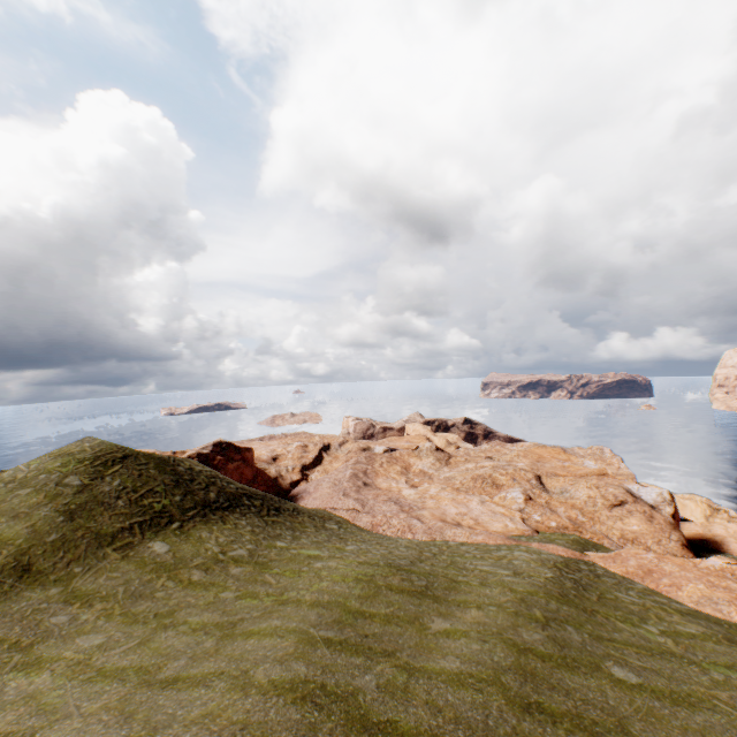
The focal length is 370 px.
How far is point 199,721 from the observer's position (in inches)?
282

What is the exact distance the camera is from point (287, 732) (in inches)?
270

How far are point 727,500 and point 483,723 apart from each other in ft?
279

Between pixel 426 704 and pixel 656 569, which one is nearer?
pixel 426 704

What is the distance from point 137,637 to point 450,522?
1062 inches

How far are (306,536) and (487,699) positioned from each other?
63.4 ft

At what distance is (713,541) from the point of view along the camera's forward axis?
3966 centimetres

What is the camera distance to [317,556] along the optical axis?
21656 millimetres

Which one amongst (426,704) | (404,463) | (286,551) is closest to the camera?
(426,704)

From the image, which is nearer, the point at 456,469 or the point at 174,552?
the point at 174,552

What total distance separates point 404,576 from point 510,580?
18.7ft

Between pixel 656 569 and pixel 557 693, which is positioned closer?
pixel 557 693

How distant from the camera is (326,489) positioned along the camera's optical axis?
49.7 meters

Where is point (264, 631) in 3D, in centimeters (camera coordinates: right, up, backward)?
(-348, -879, -1230)

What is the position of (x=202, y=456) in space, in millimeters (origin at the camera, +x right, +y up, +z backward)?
(-17921, -9488, -39688)

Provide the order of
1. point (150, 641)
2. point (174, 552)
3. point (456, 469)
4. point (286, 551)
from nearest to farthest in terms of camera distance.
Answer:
1. point (150, 641)
2. point (174, 552)
3. point (286, 551)
4. point (456, 469)

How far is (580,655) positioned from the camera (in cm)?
1238

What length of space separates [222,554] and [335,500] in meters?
22.2

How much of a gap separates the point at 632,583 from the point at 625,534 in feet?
51.2

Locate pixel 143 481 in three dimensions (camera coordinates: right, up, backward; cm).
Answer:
(-1461, -736, -2391)

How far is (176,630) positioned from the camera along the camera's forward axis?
13055 mm

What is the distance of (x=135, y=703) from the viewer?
8.45 m

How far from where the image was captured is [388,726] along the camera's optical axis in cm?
759
